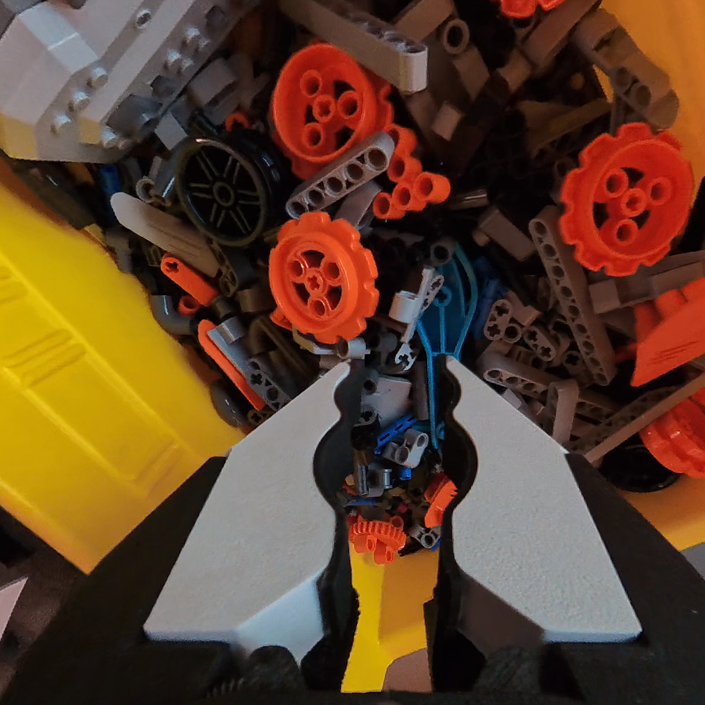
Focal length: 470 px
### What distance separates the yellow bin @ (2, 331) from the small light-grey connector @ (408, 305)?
4.6 inches

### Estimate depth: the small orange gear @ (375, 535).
8.6 inches

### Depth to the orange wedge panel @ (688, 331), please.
5.1 inches

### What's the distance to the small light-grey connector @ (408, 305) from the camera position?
5.5 inches

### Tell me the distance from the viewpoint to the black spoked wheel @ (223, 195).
6.1 inches

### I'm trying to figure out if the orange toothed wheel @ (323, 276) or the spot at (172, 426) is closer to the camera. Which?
the orange toothed wheel @ (323, 276)

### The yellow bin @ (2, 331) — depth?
5.8 inches

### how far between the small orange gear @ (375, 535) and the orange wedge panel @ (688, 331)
6.2 inches

